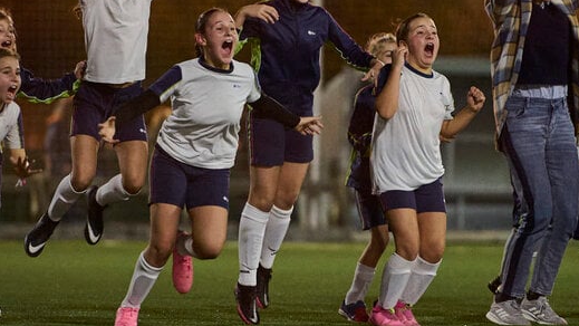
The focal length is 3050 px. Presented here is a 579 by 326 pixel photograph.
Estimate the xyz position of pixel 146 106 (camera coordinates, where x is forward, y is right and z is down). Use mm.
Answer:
(14550, -680, -268)

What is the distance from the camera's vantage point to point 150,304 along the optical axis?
17.3m

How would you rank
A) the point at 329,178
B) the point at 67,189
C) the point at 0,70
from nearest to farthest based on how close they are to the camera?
the point at 0,70 < the point at 67,189 < the point at 329,178

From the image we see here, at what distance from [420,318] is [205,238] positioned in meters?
1.85

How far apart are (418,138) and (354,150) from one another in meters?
1.68

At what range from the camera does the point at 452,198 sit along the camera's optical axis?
1321 inches

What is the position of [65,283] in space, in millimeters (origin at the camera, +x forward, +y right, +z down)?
(20235, -1485, 794)

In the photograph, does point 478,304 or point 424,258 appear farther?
point 478,304

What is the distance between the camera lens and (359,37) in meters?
36.4

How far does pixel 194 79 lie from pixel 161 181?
0.56 metres

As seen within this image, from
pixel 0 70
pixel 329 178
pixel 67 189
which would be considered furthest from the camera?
pixel 329 178

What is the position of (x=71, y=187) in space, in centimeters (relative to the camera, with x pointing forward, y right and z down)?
(1787, -127, 14)

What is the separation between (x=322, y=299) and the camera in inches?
722

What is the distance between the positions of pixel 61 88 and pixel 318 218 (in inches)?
591

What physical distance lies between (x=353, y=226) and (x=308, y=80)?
49.4 feet

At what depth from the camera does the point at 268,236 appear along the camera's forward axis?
56.1ft

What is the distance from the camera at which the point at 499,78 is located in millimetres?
15202

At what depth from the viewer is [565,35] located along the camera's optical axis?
1538 centimetres

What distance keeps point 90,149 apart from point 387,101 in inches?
122

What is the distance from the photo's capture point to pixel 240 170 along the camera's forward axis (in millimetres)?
33952

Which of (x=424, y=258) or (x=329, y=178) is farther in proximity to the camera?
(x=329, y=178)

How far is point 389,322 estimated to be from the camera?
49.6ft

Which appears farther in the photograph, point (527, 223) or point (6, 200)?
point (6, 200)
